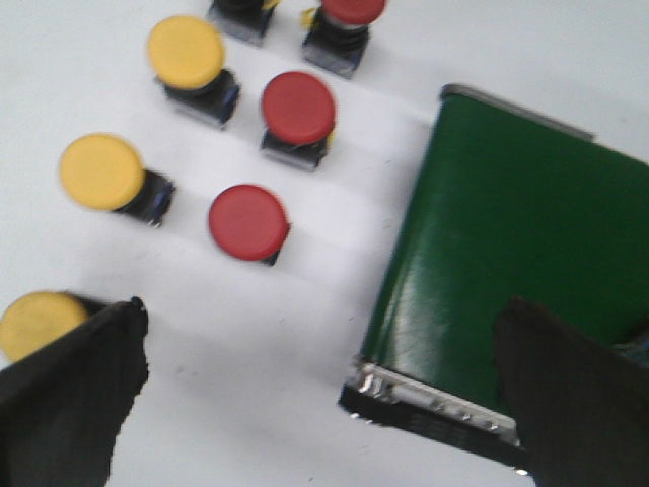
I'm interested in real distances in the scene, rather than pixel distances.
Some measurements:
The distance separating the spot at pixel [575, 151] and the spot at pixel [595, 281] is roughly 6.7 cm.
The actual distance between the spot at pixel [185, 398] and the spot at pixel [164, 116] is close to 17.2 cm.
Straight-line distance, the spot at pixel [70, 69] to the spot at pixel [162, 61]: 10.7 cm.
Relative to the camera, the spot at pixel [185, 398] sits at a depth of 29.6 cm.
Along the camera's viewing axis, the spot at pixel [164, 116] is 31.6 cm out.
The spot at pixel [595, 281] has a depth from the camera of 25.5 cm.
